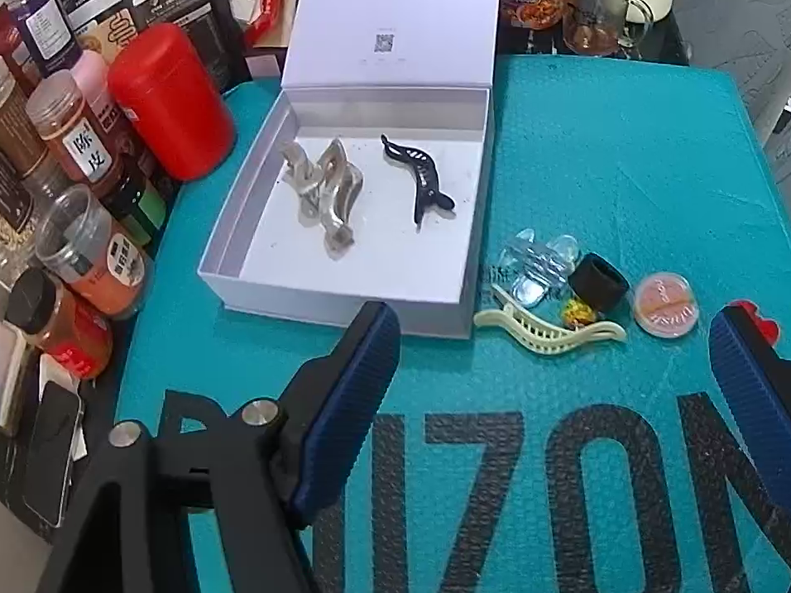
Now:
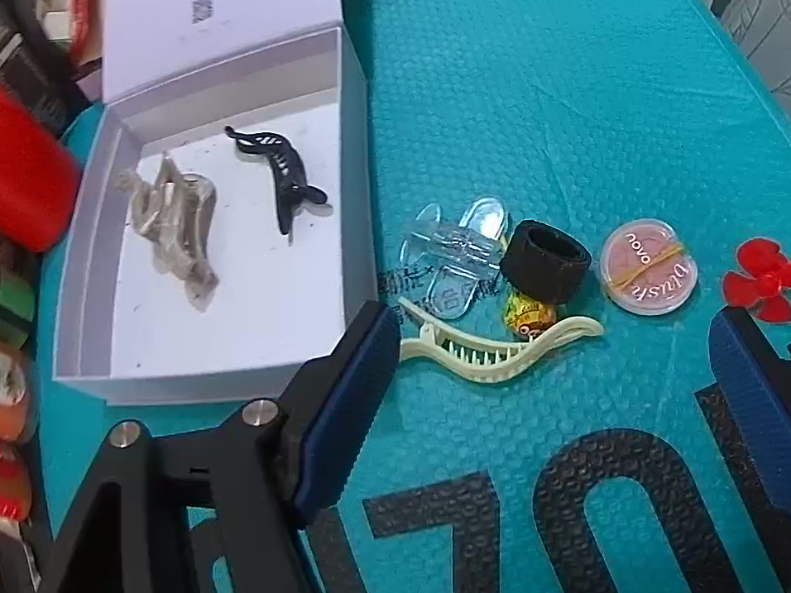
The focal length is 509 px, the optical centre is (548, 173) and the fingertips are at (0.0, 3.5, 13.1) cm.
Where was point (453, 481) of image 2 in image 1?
[496, 414]
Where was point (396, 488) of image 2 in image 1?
[454, 410]
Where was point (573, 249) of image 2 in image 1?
[620, 278]
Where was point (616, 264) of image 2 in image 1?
[645, 297]
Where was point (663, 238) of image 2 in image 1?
[681, 289]
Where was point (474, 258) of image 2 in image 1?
[550, 271]
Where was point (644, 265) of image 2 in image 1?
[664, 303]
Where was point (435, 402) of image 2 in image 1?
[500, 358]
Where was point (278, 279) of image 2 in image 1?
[404, 254]
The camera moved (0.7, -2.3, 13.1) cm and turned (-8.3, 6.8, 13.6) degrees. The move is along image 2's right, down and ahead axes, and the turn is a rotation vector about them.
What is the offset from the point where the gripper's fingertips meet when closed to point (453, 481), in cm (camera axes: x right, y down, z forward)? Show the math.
In image 1: (496, 414)
Lens distortion: too large to triangulate
Estimated depth ≈ 22.0 cm
Right of the camera ≈ -4.9 cm
Down from the camera ≈ 15.6 cm
Offset = (right, down, depth) − fingertips = (-4.9, 15.6, 22.0) − (0.0, 3.5, 13.1) = (-4.9, 12.1, 8.9) cm
Is that point where the fingertips would close? no
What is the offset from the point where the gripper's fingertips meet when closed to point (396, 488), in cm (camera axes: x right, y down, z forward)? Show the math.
In image 1: (454, 410)
Lens distortion: too large to triangulate
Estimated depth ≈ 21.6 cm
Right of the camera ≈ -7.8 cm
Down from the camera ≈ 16.2 cm
Offset = (right, down, depth) − fingertips = (-7.8, 16.2, 21.6) − (0.0, 3.5, 13.1) = (-7.8, 12.7, 8.5) cm
Is that point where the fingertips would close? no
